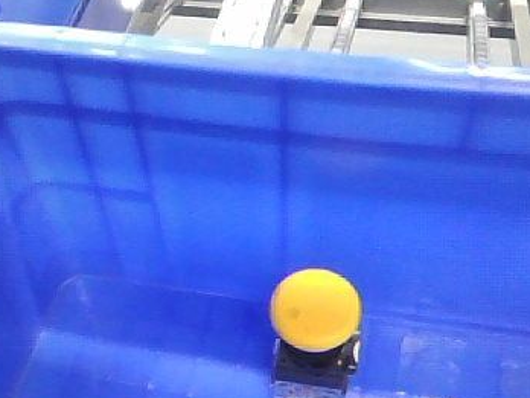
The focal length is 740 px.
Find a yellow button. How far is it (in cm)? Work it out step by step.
Pixel: (314, 307)
Edges: (270, 310), (361, 310)
Size in the image = 361 - 270 = 91 px
Actual size ≈ 3.7 cm
Distance = focal length * actual size / size in the image = 740 * 3.7 / 91 = 30.1 cm
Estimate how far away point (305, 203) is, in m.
0.33
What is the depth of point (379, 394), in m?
0.37
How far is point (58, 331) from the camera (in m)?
0.40
